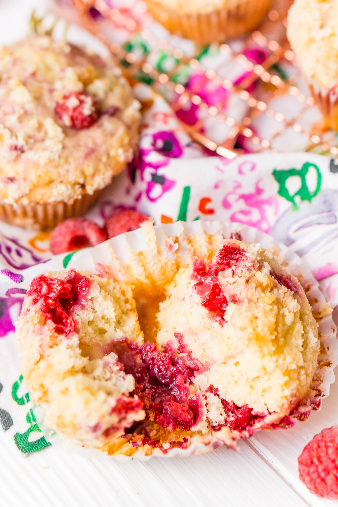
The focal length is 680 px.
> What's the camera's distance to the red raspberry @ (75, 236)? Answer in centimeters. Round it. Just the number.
28
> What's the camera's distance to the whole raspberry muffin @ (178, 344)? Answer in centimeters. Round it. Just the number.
23
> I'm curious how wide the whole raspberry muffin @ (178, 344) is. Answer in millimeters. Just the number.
96
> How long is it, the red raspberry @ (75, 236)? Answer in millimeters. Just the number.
21
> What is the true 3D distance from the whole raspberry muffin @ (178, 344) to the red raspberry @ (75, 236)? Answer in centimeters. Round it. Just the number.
7
